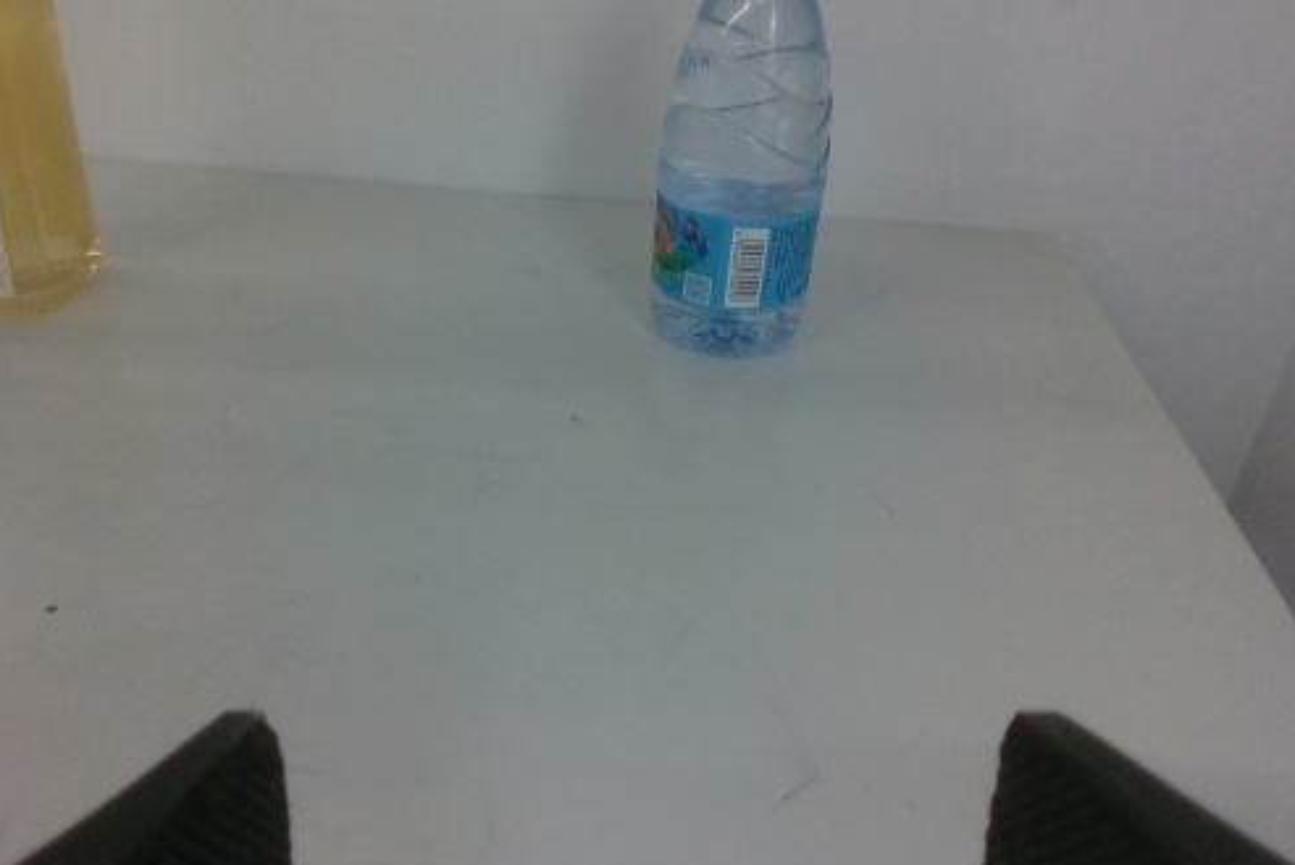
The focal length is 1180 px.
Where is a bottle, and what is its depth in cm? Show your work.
Position in the image: (744, 156)
Edge pixels: (659, 170), (824, 182)
Size in pixels = sqrt((824 - 659)^2 + (182 - 170)^2) = 165 px
True size ≈ 6.3 cm
Distance from the camera = focal length * true size / size in pixels = 1180 * 6.3 / 165 = 45.1 cm
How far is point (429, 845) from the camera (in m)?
0.27
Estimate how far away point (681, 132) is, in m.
0.45
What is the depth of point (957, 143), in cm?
59.2
